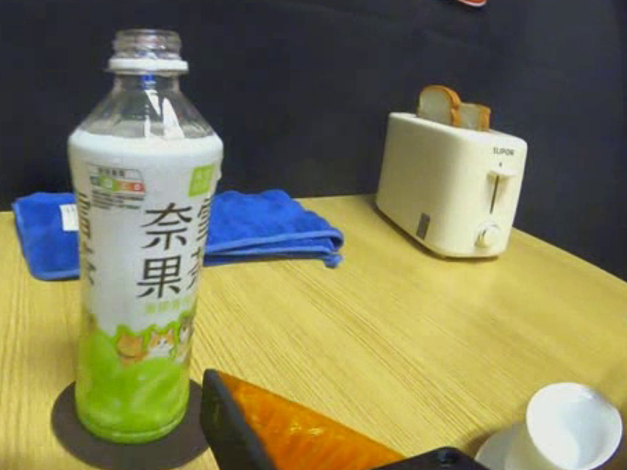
viewer distance to point (17, 27): 341 mm
viewer distance to point (268, 287): 398 mm
viewer distance to point (205, 343): 302 mm
